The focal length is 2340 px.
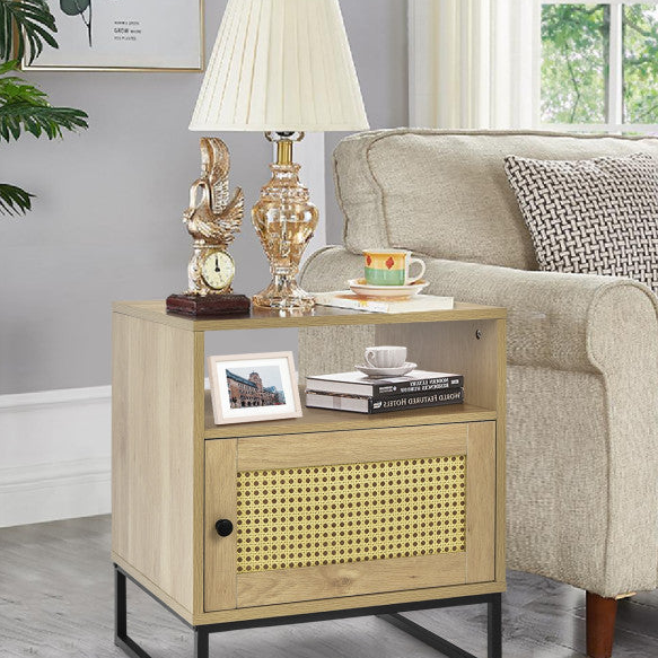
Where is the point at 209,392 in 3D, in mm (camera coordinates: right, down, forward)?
(-200, 106, 3901)

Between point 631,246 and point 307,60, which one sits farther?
point 631,246

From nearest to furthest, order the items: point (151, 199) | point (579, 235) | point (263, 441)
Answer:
point (263, 441)
point (579, 235)
point (151, 199)

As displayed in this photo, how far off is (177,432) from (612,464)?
76cm

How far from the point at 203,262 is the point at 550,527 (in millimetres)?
821

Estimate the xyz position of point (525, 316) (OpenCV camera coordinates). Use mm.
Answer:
(335, -21, 3982)

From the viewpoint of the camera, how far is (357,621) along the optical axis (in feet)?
14.4

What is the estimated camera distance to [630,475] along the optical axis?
3.86m

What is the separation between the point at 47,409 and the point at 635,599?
181 centimetres

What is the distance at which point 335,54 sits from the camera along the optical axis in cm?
366

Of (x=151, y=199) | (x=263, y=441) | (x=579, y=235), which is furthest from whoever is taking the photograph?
(x=151, y=199)

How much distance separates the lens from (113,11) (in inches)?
227

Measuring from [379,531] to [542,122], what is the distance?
348cm

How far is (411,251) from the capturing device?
469 centimetres

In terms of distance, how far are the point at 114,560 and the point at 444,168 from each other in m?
1.20

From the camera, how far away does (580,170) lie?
4.86 metres

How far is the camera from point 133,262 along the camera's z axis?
597 centimetres

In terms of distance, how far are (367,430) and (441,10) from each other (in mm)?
3207

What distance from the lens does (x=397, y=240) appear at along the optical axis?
15.3ft

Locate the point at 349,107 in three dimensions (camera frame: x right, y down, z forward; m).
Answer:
(0.03, -0.35, 3.65)

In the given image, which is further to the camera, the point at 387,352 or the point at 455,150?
the point at 455,150

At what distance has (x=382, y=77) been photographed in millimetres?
6735

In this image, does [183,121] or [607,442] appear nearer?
[607,442]
